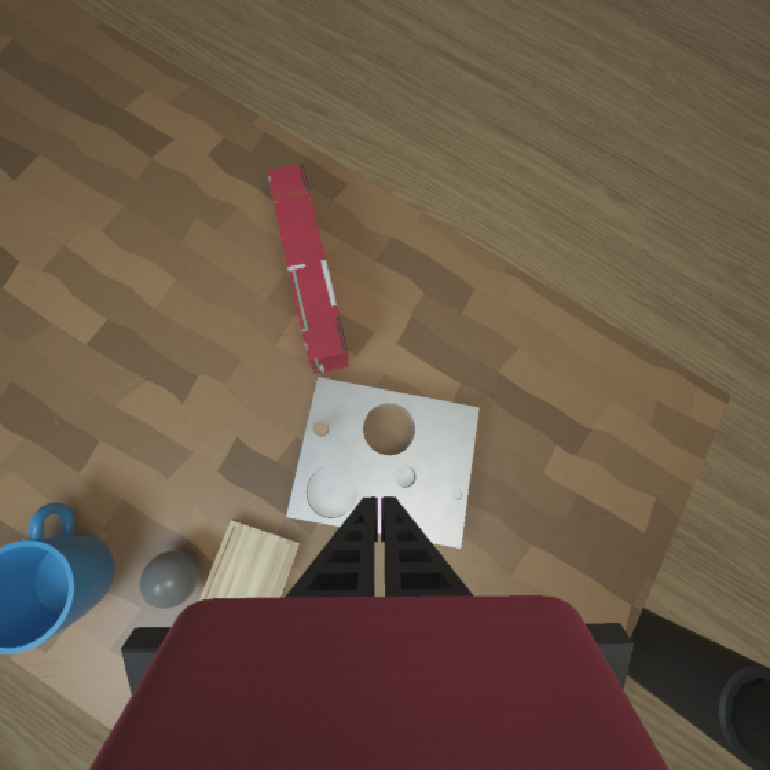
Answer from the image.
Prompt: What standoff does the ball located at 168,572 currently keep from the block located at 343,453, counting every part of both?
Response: roughly 8.9cm

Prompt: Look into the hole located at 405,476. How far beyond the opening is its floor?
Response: roughly 1.4cm

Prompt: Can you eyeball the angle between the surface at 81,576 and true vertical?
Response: roughly 1°

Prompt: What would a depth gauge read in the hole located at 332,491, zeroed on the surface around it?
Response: roughly 0.7cm

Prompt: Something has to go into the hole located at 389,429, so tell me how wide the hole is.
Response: roughly 5.4cm

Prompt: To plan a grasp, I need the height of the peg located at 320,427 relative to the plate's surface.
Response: roughly 1.7cm

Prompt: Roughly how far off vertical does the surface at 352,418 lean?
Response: roughly 90°

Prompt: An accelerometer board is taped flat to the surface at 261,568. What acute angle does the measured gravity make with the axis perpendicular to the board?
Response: roughly 0°

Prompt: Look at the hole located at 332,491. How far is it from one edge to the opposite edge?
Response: roughly 5.0cm

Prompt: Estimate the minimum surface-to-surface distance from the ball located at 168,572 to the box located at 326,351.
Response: roughly 20.9cm

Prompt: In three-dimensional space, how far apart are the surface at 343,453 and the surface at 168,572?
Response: roughly 18.3cm

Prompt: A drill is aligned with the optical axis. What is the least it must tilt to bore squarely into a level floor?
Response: roughly 13°

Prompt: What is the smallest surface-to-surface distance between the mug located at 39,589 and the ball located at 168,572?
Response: roughly 3.4cm

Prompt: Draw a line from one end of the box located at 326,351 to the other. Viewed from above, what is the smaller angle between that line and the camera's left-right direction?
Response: roughly 76°

